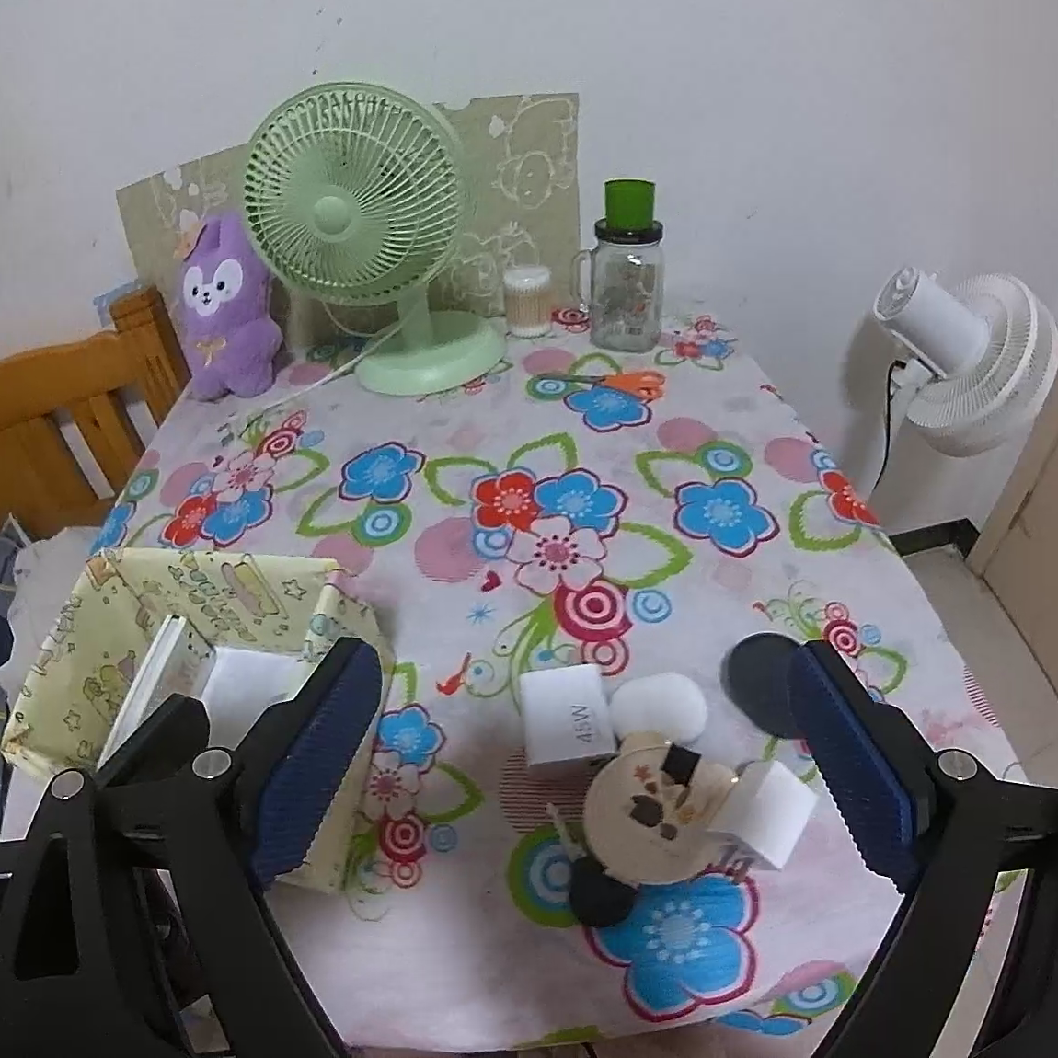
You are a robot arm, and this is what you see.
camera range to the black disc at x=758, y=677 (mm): 304
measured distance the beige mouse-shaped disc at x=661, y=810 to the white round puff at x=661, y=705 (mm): 63
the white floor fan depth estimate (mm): 637
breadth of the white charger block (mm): 46
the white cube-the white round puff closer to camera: white cube
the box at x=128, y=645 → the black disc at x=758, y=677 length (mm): 408
